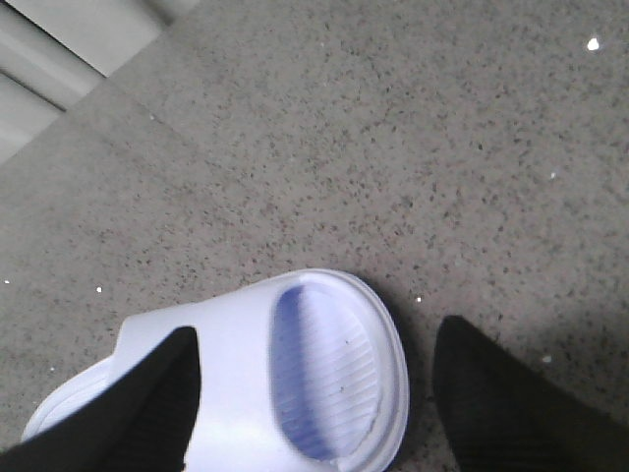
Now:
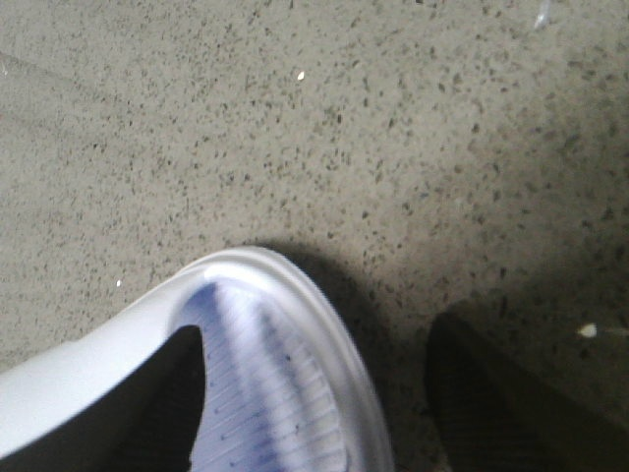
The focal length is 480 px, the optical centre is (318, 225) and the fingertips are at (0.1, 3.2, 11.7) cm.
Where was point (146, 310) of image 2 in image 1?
[256, 291]
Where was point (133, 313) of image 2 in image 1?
[246, 292]
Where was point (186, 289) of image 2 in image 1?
[286, 285]
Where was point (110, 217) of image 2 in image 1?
[217, 235]
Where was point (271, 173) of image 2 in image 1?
[354, 229]
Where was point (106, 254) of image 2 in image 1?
[206, 260]
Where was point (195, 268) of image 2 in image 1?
[293, 274]
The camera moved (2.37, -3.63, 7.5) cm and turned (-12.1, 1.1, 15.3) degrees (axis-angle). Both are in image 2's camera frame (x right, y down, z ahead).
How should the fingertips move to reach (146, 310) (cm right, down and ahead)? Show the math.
Same point in image 1: (256, 291)
Lens distortion: small
With the camera's turn undone = (256, 291) rotated by (12.1, -1.1, -15.3) degrees = (253, 206)
Shift in x = 253 - 146 = 107 px
Pixels from centre = 253 - 318 = -65 px
Depth = (focal length * move right - pixels from centre * move ahead) / shift = (480 * 2.37 - (-65) * 7.5) / 107 = (1137.6 - (-487.5)) / 107 = 1625.1 / 107 = 15.2 cm
Right of the camera = (x - centre x) * depth / focal length = (146 - 318) * 15.2 / 480 = -5.4 cm
Down from the camera = (y - centre y) * depth / focal length = (310 - 225) * 15.2 / 480 = 2.7 cm
From the fingertips = (right, down, depth) - fingertips = (-5.4, 2.7, 15.2) - (0.1, 3.2, 11.7) = (-5.5, -0.5, 3.5) cm
If I closed now, would that point be between the fingertips? no
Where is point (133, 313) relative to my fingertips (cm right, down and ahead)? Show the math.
Same point in image 1: (246, 292)
Lens distortion: small
With the camera's turn undone = (246, 292) rotated by (12.1, -1.1, -15.3) degrees = (244, 209)
Shift in x = 244 - 133 = 111 px
Pixels from centre = 244 - 318 = -74 px
Depth = (focal length * move right - pixels from centre * move ahead) / shift = (480 * 2.37 - (-74) * 7.5) / 111 = (1137.6 - (-555)) / 111 = 1692.6 / 111 = 15.2 cm
Right of the camera = (x - centre x) * depth / focal length = (133 - 318) * 15.2 / 480 = -5.9 cm
Down from the camera = (y - centre y) * depth / focal length = (313 - 225) * 15.2 / 480 = 2.8 cm
From the fingertips = (right, down, depth) - fingertips = (-5.9, 2.8, 15.2) - (0.1, 3.2, 11.7) = (-6.0, -0.4, 3.5) cm
If I closed now, would that point be between the fingertips? no
